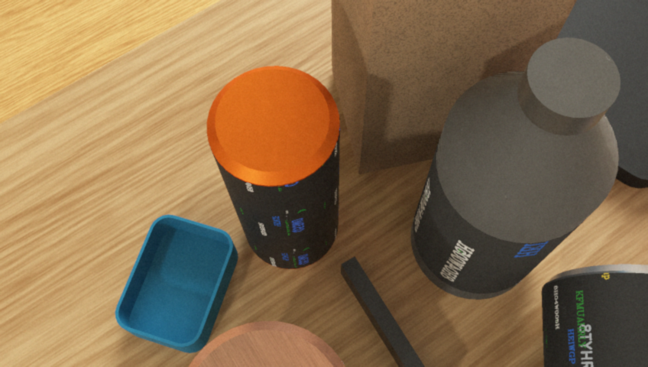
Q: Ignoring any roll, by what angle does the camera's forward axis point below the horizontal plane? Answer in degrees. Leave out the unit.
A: 68
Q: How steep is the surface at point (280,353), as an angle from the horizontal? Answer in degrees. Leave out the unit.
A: 0
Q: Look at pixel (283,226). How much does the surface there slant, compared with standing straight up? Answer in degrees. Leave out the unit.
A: 0
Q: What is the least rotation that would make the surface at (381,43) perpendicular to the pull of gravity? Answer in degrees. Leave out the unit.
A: 90
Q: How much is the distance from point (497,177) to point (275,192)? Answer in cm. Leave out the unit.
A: 9
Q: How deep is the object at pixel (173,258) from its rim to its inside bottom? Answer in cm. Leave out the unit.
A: 2
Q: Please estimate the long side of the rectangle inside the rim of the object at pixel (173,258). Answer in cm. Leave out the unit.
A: 6
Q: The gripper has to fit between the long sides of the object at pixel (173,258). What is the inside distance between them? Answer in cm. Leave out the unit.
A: 4
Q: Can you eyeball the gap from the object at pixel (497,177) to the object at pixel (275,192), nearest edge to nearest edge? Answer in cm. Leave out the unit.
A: 4
